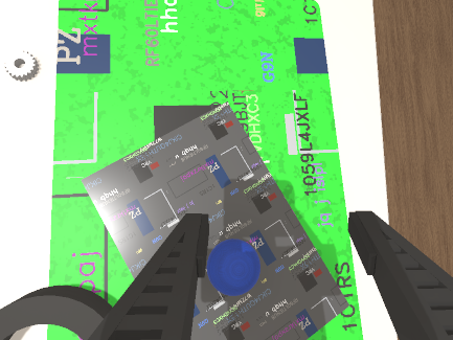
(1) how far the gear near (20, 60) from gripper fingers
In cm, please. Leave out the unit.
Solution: 33.3
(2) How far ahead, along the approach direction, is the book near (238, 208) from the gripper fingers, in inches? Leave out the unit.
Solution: 8.7
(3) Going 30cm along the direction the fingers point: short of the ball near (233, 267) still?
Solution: no
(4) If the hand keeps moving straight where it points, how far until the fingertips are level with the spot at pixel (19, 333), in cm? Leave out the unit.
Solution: 15.3
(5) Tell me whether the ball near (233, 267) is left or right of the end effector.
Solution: left
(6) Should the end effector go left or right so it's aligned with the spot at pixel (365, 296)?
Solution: right
